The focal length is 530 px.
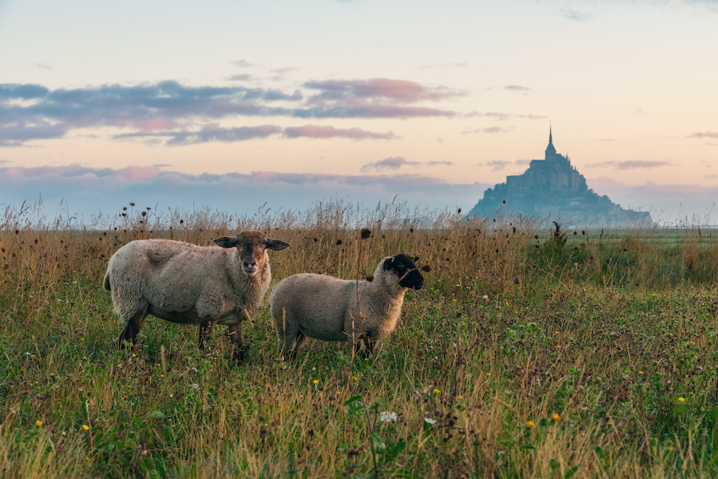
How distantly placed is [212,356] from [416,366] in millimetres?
2061

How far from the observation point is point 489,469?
308cm

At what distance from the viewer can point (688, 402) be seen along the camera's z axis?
433cm

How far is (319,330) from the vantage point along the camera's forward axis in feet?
19.3

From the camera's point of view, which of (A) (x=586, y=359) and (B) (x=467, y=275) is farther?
(B) (x=467, y=275)

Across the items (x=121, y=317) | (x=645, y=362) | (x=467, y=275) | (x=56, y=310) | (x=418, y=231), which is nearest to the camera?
(x=645, y=362)

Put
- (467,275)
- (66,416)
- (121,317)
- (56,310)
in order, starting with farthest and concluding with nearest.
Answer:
(467,275) > (56,310) > (121,317) > (66,416)

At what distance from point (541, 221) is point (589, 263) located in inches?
89.7

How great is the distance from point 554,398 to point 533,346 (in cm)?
95

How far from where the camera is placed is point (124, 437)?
3.78 m

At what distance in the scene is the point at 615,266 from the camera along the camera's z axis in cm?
1217

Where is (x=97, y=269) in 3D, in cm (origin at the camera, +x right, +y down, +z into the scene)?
(-567, 65, 1148)

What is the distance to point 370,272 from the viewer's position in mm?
10172

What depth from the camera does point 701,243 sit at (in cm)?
1662

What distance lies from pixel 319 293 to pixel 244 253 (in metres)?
0.99

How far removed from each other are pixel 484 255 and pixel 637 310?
2957 mm

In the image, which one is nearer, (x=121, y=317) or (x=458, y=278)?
(x=121, y=317)

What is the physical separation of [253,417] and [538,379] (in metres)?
2.19

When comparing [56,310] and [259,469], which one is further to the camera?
[56,310]

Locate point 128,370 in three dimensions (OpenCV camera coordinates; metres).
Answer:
(-1.90, 1.08, 4.36)

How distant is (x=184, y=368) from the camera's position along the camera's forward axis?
507 cm

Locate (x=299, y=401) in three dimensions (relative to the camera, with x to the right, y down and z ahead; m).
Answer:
(-0.46, 1.26, 4.09)

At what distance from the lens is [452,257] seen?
10344 mm
